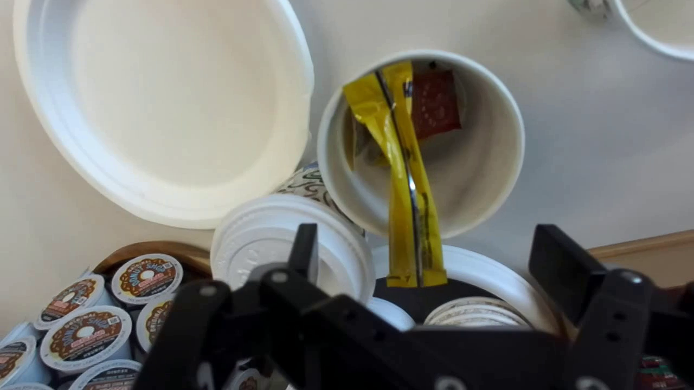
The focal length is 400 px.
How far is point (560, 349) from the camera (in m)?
0.089
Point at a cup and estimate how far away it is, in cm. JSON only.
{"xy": [470, 155], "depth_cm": 22.4}
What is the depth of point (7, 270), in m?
0.417
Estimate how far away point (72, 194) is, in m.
0.359
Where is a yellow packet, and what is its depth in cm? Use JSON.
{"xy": [379, 93], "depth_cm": 16.5}
